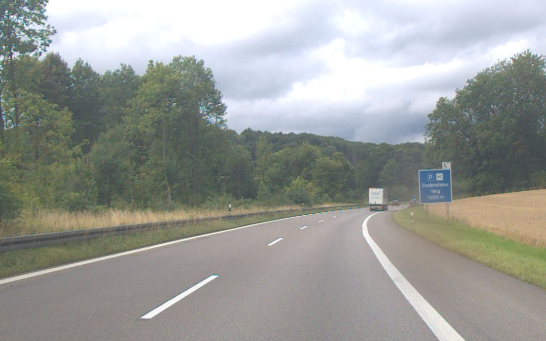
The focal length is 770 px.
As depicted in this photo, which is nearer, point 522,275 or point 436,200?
point 522,275

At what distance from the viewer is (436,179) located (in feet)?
231

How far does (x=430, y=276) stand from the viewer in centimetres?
1641

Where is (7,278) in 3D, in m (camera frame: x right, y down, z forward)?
(-5.33, 2.09, 15.97)

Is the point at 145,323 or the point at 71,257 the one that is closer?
the point at 145,323

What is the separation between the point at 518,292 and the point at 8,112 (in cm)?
5066

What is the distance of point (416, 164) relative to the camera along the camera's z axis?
7074 cm

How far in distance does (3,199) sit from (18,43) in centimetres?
3418

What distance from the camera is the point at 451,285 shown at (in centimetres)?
1464

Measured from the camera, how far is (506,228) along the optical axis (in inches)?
1860

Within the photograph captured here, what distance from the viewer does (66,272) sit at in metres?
17.5

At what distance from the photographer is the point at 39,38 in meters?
59.9

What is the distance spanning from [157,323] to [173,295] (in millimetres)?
3150

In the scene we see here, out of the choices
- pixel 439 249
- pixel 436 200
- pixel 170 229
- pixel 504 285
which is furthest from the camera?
pixel 436 200

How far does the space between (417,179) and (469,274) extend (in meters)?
54.1

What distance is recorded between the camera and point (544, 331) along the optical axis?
9.31m

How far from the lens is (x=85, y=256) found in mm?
21176

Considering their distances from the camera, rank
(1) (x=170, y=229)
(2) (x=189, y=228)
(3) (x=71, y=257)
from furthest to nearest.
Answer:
(2) (x=189, y=228), (1) (x=170, y=229), (3) (x=71, y=257)

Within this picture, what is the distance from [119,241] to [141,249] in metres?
0.74

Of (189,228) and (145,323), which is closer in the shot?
(145,323)

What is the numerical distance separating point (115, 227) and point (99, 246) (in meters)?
4.16

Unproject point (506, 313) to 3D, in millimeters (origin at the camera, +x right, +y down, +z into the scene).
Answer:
(3372, 1964, 10816)

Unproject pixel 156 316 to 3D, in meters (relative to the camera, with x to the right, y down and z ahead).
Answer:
(-1.58, 1.91, 10.64)
